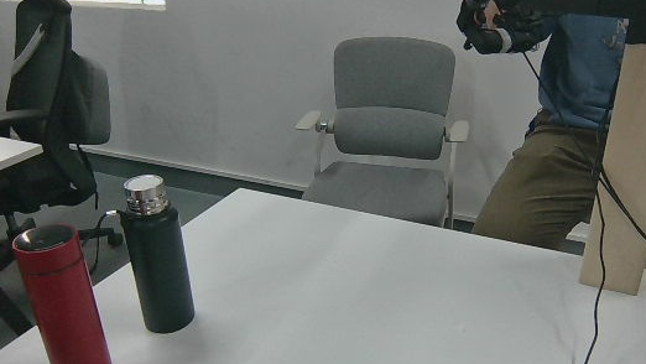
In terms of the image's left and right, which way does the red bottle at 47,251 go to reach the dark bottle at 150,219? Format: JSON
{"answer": "right"}
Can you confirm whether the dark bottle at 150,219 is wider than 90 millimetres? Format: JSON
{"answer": false}
